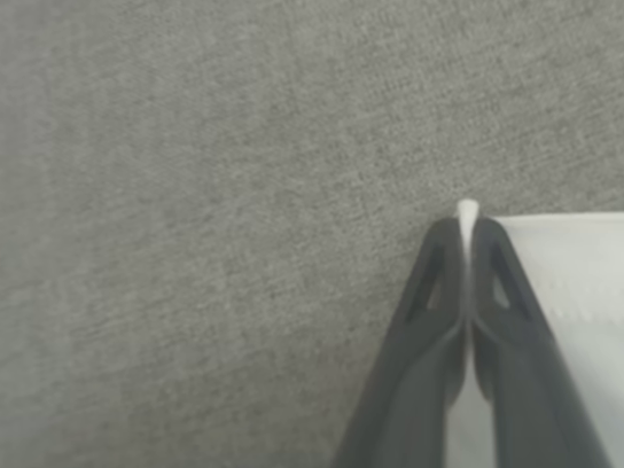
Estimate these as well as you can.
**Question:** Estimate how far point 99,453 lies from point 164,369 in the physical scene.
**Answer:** 0.016 m.

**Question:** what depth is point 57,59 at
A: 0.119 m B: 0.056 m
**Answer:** A

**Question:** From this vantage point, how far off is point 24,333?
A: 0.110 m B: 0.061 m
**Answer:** A

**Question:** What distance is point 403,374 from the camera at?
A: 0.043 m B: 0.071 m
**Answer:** B

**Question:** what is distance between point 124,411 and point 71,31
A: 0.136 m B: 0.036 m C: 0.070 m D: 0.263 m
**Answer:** C

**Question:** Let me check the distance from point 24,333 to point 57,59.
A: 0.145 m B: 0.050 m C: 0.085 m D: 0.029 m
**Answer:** B

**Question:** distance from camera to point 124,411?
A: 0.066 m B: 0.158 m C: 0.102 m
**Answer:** C

